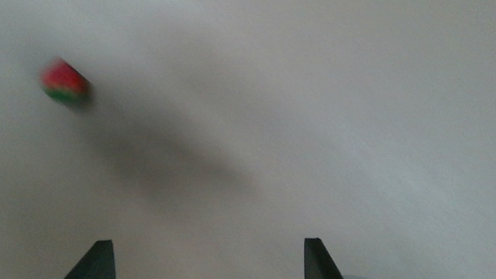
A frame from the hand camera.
Question: Seen from my wrist camera, is the strawberry near (64, 83) above or below my line, and how far (millimeters)? Roughly is fine.
Answer: A correction of 83mm up.

Question: Which way should the end effector shift to line up with the strawberry near (64, 83), left or right?
Answer: Left.

Question: Given the gripper's current pointing direction, how far ahead of the fingertips is the strawberry near (64, 83) (millimeters)? Roughly is fine.
Answer: 132mm forward.

